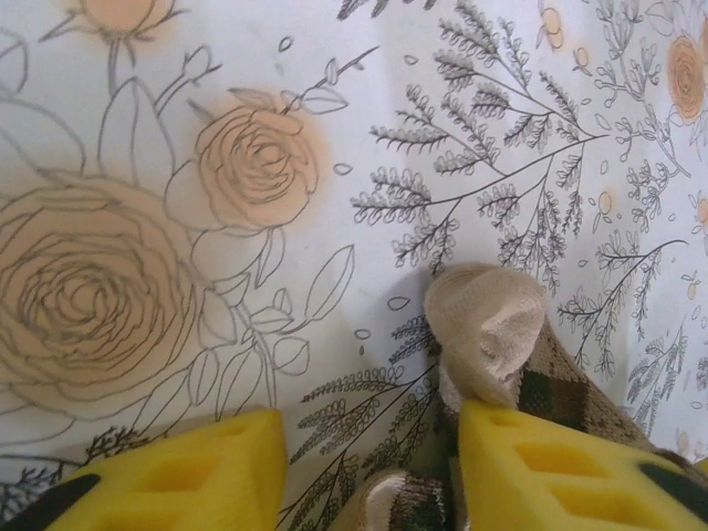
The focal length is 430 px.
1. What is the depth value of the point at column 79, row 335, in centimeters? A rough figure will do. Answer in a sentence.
The point at column 79, row 335 has a depth from the camera of 7 centimeters.
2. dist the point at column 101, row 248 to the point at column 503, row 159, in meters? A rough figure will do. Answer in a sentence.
The segment joining the point at column 101, row 248 and the point at column 503, row 159 has a length of 0.11 meters.
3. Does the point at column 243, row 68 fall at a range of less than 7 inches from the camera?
yes
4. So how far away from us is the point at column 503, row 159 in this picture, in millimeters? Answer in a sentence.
The point at column 503, row 159 has a depth from the camera of 134 millimeters.
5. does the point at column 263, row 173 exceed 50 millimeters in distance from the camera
yes
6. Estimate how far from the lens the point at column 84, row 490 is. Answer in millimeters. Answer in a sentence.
From the lens, the point at column 84, row 490 is about 62 millimeters away.
